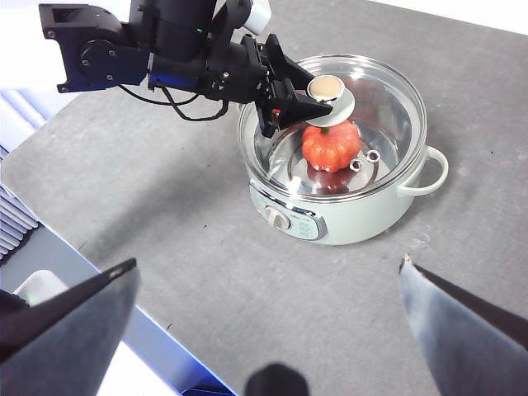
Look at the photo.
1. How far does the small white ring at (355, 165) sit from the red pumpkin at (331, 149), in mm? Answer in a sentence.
The distance separating the red pumpkin at (331, 149) and the small white ring at (355, 165) is roughly 63 mm.
